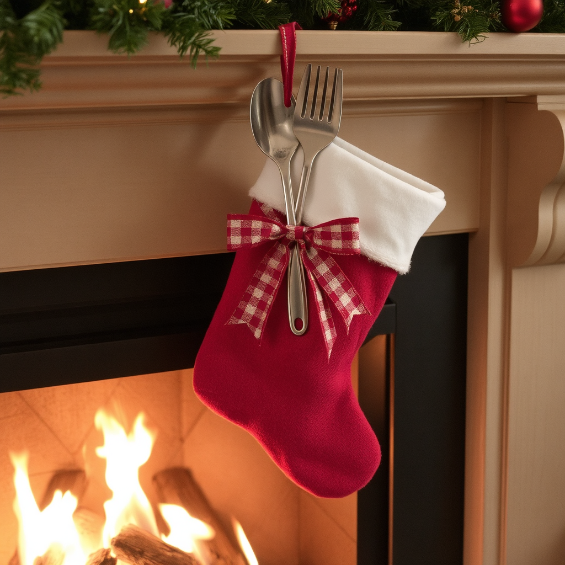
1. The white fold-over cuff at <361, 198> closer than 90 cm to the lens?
yep
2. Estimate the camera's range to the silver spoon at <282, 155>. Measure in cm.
69.3 cm or so.
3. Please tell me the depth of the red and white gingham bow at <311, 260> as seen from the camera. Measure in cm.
It's roughly 69.3 cm from the lens.
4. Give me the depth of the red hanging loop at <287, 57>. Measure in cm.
The camera is 65.1 cm from the red hanging loop at <287, 57>.
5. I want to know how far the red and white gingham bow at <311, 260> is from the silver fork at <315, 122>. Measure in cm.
It comes to 10.2 cm.
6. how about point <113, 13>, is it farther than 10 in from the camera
yep
